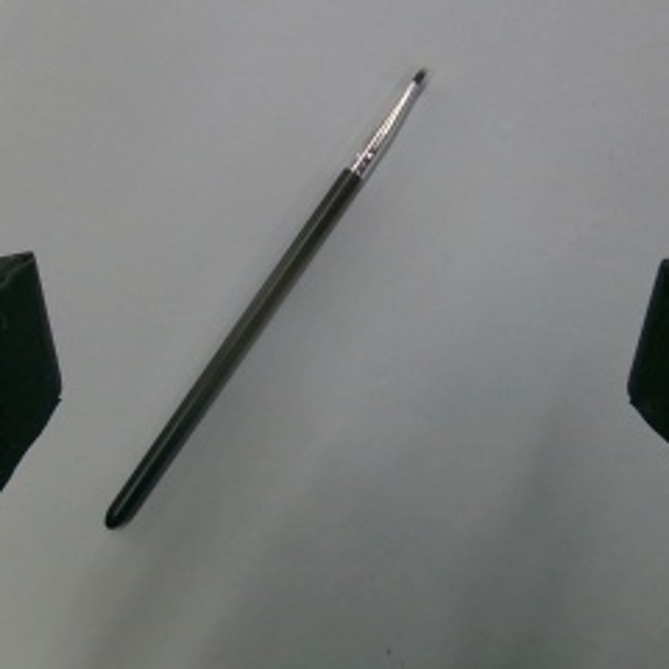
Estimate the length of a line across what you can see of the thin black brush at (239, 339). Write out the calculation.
Physical size ≈ 14.9 cm
Endpoints: (110, 528), (425, 71)
Apparent size = sqrt((425 - 110)^2 + (528 - 71)^2) = 555 px
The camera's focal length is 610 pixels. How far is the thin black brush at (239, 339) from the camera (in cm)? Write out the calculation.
Depth = focal length * physical size / apparent size = 610 * 14.9 / 555 = 16.4 cm
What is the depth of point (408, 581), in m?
0.154
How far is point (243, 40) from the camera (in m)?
0.171
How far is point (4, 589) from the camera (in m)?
0.157
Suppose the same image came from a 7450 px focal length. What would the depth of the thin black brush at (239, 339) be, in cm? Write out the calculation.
Depth = focal length * physical size / apparent size = 7450 * 14.9 / 555 = 200.0 cm
